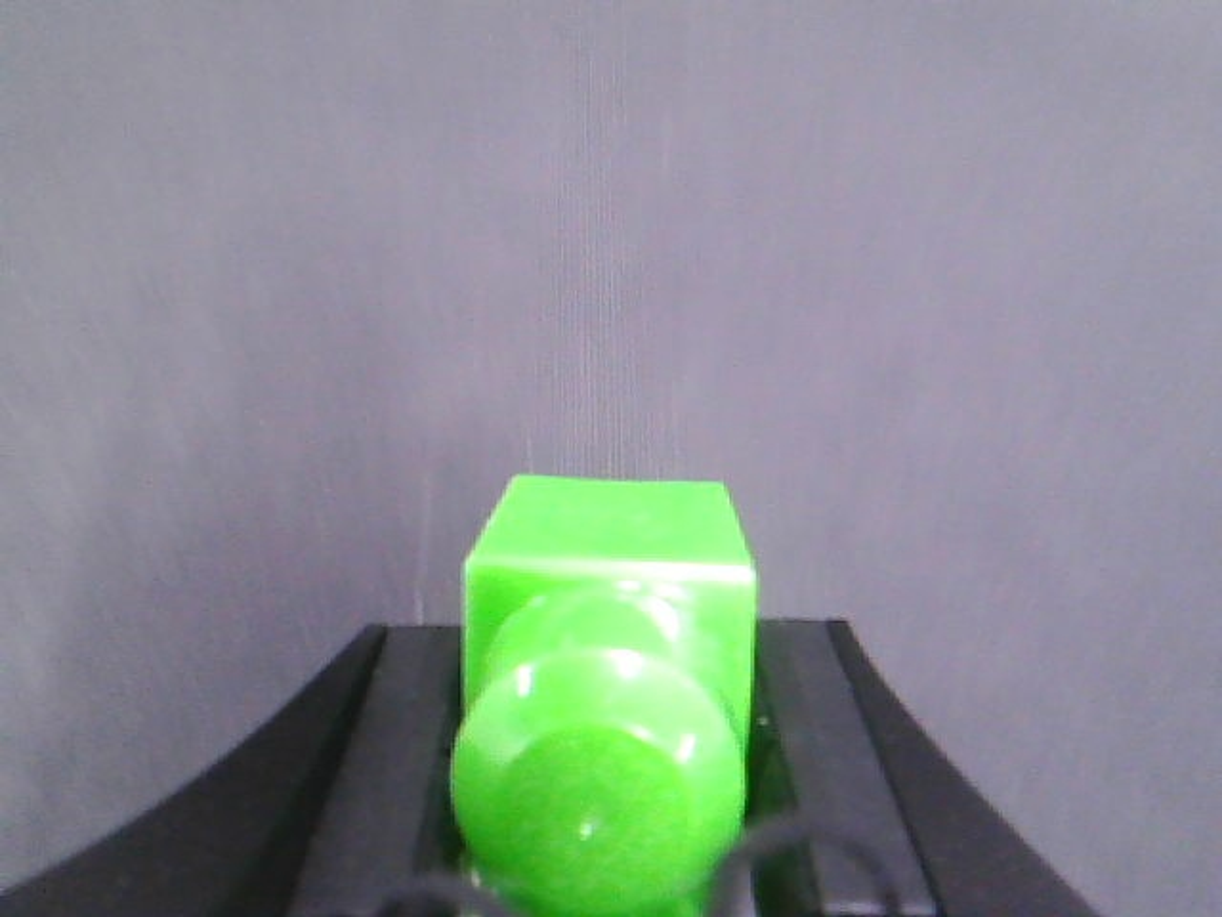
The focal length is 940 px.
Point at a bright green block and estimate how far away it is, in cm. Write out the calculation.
Pixel: (608, 640)
Edges: (464, 689), (750, 707)
Span in the image = sqrt((750 - 464)**2 + (707 - 689)**2) = 287 px
True span ~ 2.9 cm
Depth = focal length * true span / span in the image = 940 * 2.9 / 287 = 9.5 cm
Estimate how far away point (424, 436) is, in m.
0.32
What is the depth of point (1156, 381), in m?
0.35
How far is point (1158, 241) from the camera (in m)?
0.39
